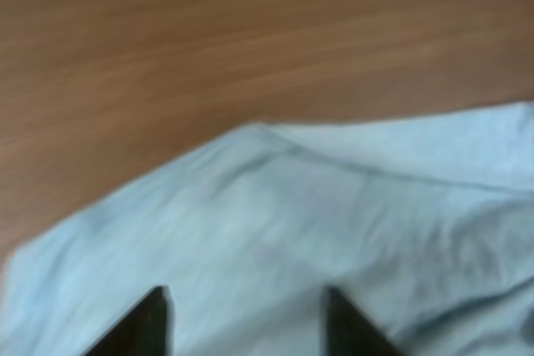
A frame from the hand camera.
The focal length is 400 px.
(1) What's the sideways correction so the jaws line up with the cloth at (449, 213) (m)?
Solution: Right 0.122 meters.
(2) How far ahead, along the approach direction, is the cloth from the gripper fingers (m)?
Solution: 0.133 meters.
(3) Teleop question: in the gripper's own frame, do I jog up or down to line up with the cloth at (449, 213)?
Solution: Down.
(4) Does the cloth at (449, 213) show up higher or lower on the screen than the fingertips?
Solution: Higher.
